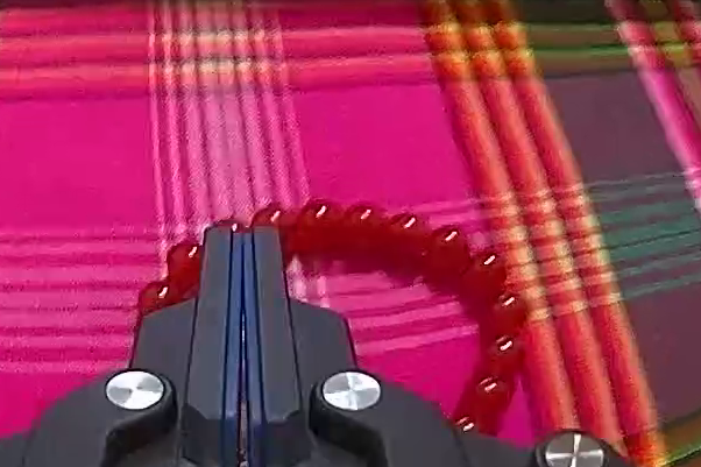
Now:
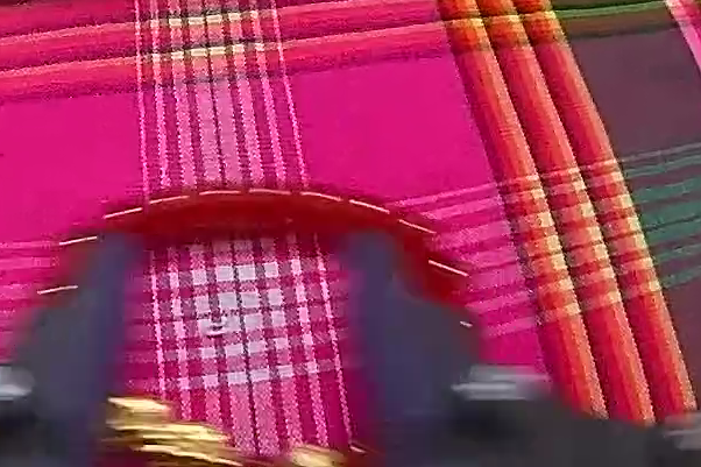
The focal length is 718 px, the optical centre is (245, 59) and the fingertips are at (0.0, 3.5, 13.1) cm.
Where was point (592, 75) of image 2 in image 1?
[563, 109]
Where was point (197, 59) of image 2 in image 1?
[207, 74]
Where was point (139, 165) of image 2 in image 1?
[152, 166]
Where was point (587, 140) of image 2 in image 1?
[558, 166]
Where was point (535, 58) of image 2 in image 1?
[512, 91]
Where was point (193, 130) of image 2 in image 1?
[203, 137]
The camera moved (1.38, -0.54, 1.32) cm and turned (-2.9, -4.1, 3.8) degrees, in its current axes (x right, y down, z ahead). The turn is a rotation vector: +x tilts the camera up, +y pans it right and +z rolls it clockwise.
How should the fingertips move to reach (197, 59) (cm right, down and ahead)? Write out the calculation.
Match in image 1: (207, 74)
Lens distortion: small
Corrected for the turn = (207, 74) rotated by (2.9, 4.1, -3.8) degrees = (258, 38)
Disparity in x = 258 - 197 = 61 px
Pixels from centre = 258 - 245 = 13 px
Depth = (focal length × move right - pixels from centre × move ahead) / disparity = (718 × 1.38 - 13 × 1.32) / 61 = (990.84 - 17.16) / 61 = 973.68 / 61 = 16.0 cm
Right of the camera = (x - centre x) × depth / focal length = (197 - 245) × 16.0 / 718 = -1.1 cm
Down from the camera = (y - centre y) × depth / focal length = (59 - 59) × 16.0 / 718 = 0.0 cm
Offset = (right, down, depth) - fingertips = (-1.1, 0.0, 16.0) - (0.0, 3.5, 13.1) = (-1.1, -3.5, 2.9) cm
Between the fingers? no
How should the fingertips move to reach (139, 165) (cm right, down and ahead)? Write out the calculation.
Match in image 1: (152, 166)
Lens distortion: small
Corrected for the turn = (152, 166) rotated by (2.9, 4.1, -3.8) degrees = (210, 133)
Disparity in x = 210 - 139 = 71 px
Pixels from centre = 210 - 245 = -35 px
Depth = (focal length × move right - pixels from centre × move ahead) / disparity = (718 × 1.38 - (-35) × 1.32) / 71 = (990.84 - (-46.2)) / 71 = 1037.04 / 71 = 14.6 cm
Right of the camera = (x - centre x) × depth / focal length = (139 - 245) × 14.6 / 718 = -2.2 cm
Down from the camera = (y - centre y) × depth / focal length = (165 - 59) × 14.6 / 718 = 2.2 cm
Offset = (right, down, depth) - fingertips = (-2.2, 2.2, 14.6) - (0.0, 3.5, 13.1) = (-2.2, -1.3, 1.5) cm
Between the fingers? no
